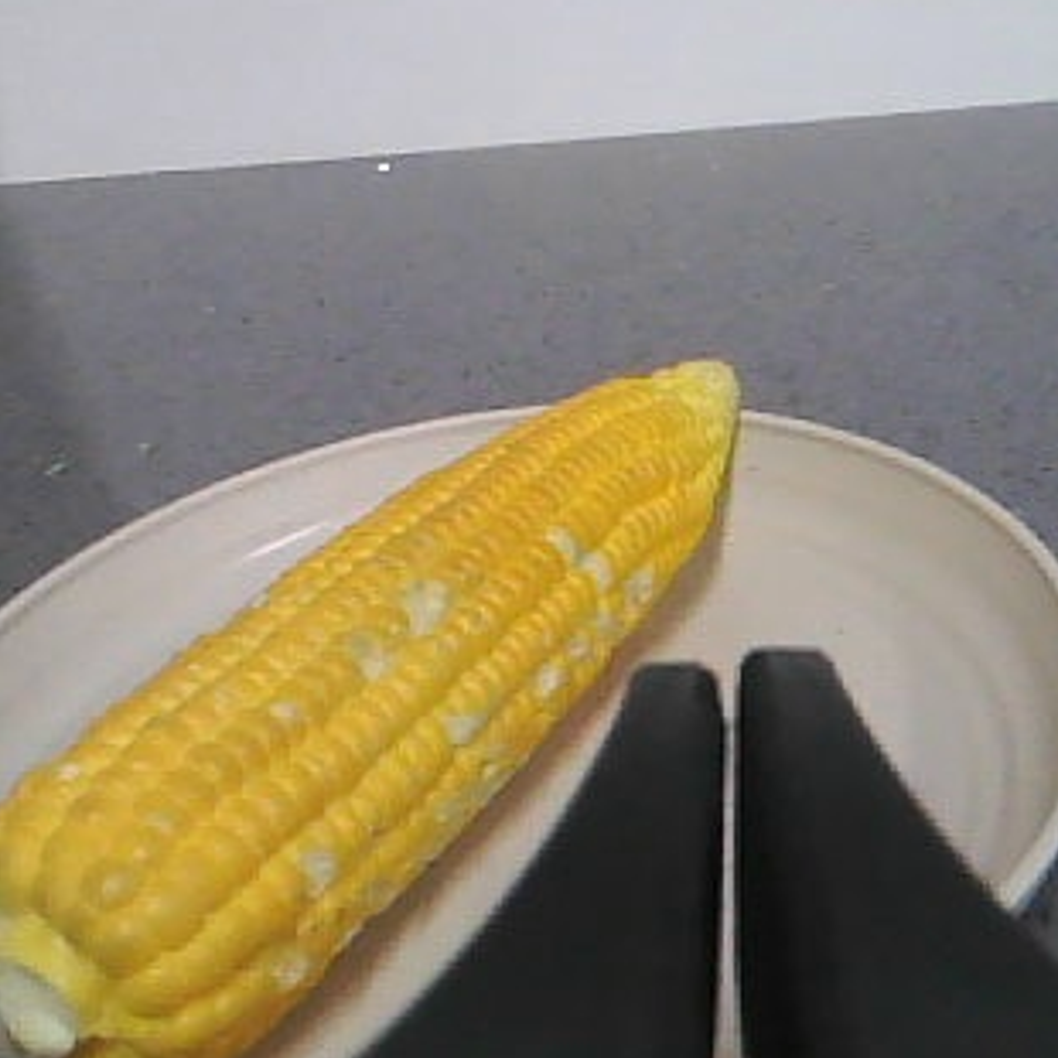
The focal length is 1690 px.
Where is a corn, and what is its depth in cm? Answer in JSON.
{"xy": [165, 885], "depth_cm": 21.7}
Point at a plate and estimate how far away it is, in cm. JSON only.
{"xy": [865, 554], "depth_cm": 32.1}
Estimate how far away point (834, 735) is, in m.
0.103
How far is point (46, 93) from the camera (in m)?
0.656
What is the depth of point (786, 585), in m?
0.322
